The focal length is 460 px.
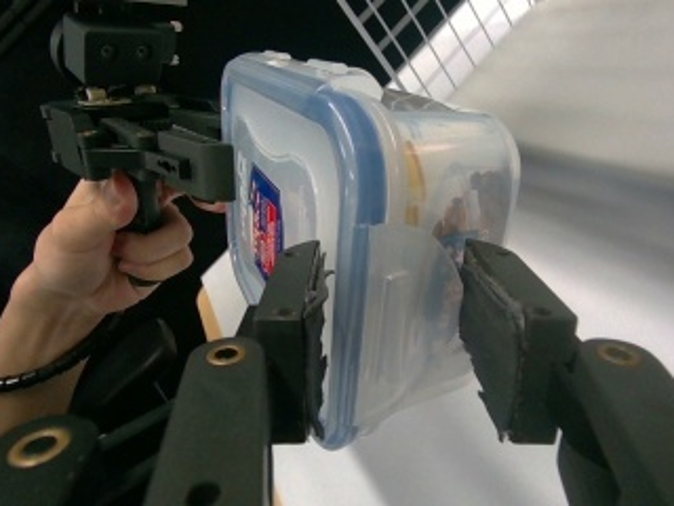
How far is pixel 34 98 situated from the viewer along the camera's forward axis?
3.176 ft

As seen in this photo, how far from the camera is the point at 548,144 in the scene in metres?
0.280

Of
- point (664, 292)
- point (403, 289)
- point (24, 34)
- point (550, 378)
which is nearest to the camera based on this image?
point (550, 378)

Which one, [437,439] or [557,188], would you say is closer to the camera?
[437,439]

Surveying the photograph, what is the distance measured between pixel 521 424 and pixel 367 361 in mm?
33

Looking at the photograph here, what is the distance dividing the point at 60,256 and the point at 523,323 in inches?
10.60

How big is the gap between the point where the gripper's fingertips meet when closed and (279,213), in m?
0.058

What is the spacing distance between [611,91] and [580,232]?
96 millimetres

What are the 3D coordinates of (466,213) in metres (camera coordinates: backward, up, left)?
(-0.101, 0.009, -0.029)

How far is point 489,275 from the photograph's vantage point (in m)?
0.087

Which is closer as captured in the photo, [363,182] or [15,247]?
[363,182]

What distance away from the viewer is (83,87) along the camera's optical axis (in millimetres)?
243

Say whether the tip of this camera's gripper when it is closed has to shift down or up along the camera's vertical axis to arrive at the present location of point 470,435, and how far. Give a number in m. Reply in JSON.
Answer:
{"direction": "down", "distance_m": 0.082}

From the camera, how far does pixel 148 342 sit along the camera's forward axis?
46.6 centimetres

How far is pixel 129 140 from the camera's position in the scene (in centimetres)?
20.5

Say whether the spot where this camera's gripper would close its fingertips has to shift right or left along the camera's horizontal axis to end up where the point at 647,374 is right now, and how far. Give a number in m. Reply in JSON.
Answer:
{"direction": "right", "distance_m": 0.032}

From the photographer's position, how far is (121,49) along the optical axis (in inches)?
9.33

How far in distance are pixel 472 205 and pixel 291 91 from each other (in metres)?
0.057

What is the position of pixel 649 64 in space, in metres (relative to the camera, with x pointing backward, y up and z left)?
(-0.261, 0.111, -0.184)

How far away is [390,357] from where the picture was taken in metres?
0.102

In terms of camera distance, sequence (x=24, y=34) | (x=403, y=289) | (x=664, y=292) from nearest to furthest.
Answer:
(x=403, y=289) → (x=664, y=292) → (x=24, y=34)

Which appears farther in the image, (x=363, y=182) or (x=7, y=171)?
(x=7, y=171)

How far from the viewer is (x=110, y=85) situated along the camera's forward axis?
0.243 metres

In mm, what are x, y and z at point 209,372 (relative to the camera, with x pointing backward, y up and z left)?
(-65, -17, 18)

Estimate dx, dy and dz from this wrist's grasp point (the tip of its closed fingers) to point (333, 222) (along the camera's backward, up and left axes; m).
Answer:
(0.012, 0.013, 0.013)

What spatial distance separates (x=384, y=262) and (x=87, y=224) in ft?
0.691

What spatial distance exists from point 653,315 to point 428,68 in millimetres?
341
